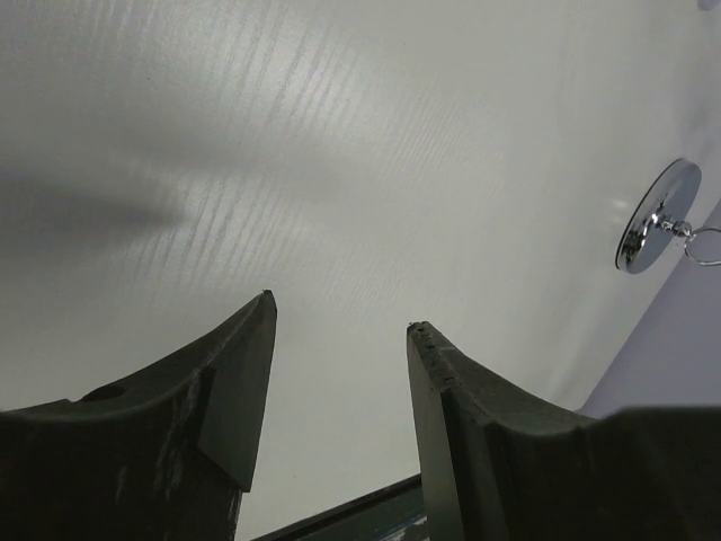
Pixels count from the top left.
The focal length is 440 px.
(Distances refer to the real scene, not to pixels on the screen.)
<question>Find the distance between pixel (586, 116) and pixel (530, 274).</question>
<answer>5.3 in</answer>
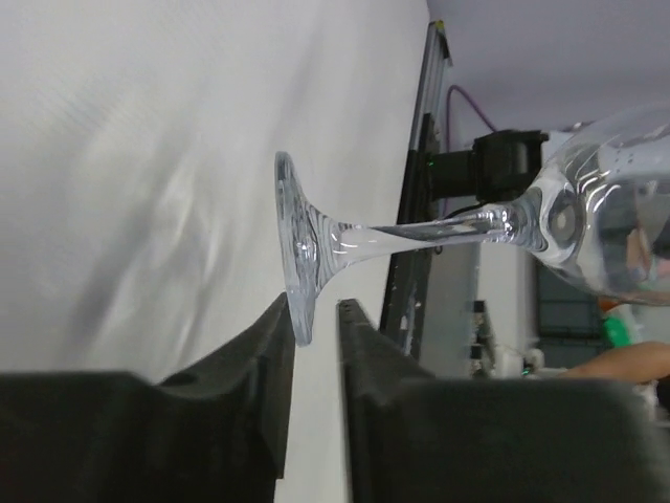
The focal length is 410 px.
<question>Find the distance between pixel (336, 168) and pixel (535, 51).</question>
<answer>23.6 in</answer>
